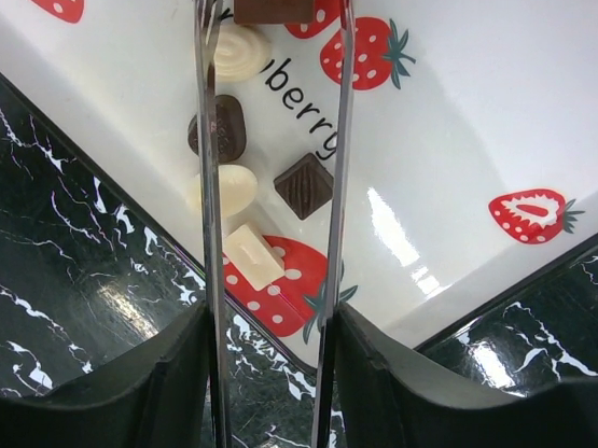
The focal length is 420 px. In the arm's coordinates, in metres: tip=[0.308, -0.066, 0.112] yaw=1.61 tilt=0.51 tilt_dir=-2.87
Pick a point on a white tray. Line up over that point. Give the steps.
White tray: at (502, 110)
Going straight down, the gripper lands at: (294, 227)
Error right in the image ≈ 0.102 m
Error up in the image ≈ 0.063 m
Image right, in the arm's axes = (cos(yaw), sin(yaw)) = (cos(1.61), sin(1.61)) = (-0.039, 0.999)
Image up, in the arm's axes = (-sin(yaw), cos(yaw)) = (-0.999, -0.039)
Move = error right × image right + error up × image up = 0.102 × (-0.039, 0.999) + 0.063 × (-0.999, -0.039) = (-0.067, 0.099) m
Goal = tip + move = (0.308, -0.066) + (-0.067, 0.099) = (0.241, 0.033) m
Distance to move = √((-0.067)² + 0.099²) = 0.120 m
Lined up already (within 0.02 m)? 0.120 ≥ 0.02, so no
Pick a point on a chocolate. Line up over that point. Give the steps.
Chocolate: at (306, 185)
Going straight down, the gripper lands at: (294, 227)
Error right in the image ≈ 0.007 m
Error up in the image ≈ 0.026 m
Image right, in the arm's axes = (cos(yaw), sin(yaw)) = (cos(1.61), sin(1.61)) = (-0.039, 0.999)
Image up, in the arm's axes = (-sin(yaw), cos(yaw)) = (-0.999, -0.039)
Move = error right × image right + error up × image up = 0.007 × (-0.039, 0.999) + 0.026 × (-0.999, -0.039) = (-0.026, 0.006) m
Goal = tip + move = (0.308, -0.066) + (-0.026, 0.006) = (0.282, -0.060) m
Distance to move = √((-0.026)² + 0.006²) = 0.027 m
Lined up already (within 0.02 m)? 0.027 ≥ 0.02, so no
